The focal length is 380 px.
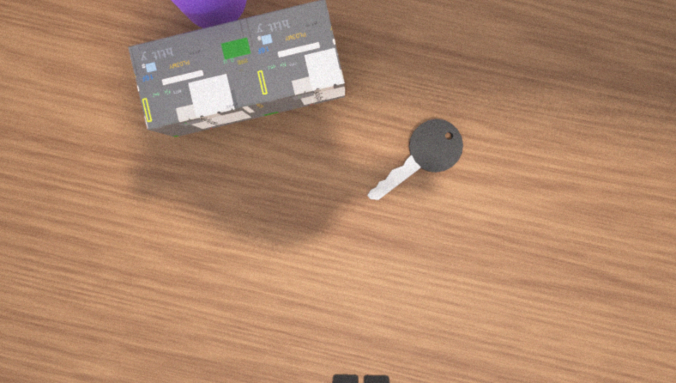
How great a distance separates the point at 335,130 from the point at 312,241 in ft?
0.20

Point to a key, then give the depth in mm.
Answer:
[425, 154], 196 mm

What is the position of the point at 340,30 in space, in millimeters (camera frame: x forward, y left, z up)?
(199, -1, 84)

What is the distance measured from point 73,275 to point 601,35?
30.3 centimetres

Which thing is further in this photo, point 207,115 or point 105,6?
point 105,6

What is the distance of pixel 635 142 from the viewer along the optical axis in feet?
0.64

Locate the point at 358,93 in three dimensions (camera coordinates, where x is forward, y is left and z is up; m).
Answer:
(0.200, -0.011, 0.051)

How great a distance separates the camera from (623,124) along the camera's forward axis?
0.20m

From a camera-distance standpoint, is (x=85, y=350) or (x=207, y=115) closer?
(x=207, y=115)

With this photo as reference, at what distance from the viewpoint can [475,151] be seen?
7.82 inches

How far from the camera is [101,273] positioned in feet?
0.67

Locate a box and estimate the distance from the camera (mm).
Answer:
[238, 70], 172 mm

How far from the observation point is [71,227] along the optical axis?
0.673 feet

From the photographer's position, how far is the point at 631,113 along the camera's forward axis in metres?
0.20

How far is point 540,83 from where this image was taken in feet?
0.65

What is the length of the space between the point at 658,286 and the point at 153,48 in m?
0.27

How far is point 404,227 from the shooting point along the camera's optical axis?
20.0cm

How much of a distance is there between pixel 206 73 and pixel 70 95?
0.09m
